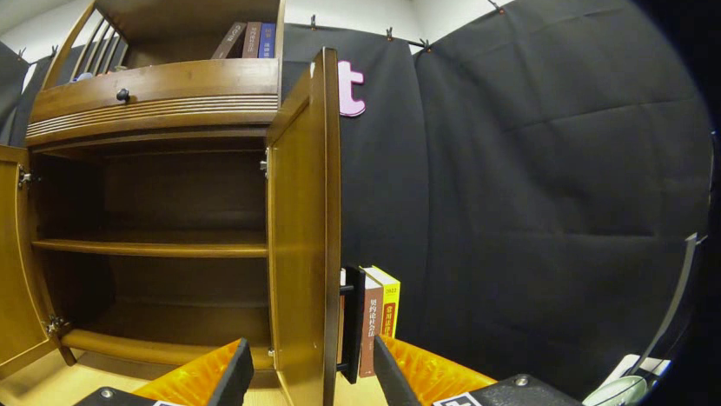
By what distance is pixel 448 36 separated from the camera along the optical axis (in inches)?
41.60

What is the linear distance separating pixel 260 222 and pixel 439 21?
1971 millimetres

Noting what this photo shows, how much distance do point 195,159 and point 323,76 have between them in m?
0.704

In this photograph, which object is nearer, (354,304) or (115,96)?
(354,304)

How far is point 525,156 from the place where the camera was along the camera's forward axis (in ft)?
2.703

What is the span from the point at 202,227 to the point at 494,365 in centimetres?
117.1

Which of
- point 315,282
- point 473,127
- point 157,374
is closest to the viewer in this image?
point 315,282

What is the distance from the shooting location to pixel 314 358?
204 mm

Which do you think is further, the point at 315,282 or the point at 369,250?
the point at 369,250

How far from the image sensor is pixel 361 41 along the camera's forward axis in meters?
1.103

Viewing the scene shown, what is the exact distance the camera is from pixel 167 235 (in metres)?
0.527

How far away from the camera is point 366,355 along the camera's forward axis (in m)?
0.554

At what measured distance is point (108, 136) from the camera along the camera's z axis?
0.339 metres

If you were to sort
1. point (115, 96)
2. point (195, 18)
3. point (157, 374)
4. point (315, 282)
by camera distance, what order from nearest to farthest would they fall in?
1. point (315, 282)
2. point (115, 96)
3. point (157, 374)
4. point (195, 18)

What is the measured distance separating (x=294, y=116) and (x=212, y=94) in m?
0.273

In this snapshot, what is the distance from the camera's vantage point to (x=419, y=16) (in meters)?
1.719

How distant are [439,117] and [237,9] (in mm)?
933

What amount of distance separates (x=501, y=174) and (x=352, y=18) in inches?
58.22

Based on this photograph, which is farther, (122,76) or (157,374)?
(157,374)

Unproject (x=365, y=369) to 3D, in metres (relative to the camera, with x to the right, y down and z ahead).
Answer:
(0.033, 0.451, 0.559)

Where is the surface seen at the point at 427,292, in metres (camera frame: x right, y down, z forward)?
(0.310, 0.437, 1.143)

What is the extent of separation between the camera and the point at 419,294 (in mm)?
1128

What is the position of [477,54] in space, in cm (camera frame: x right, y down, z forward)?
(52.7, -69.6, 94.3)
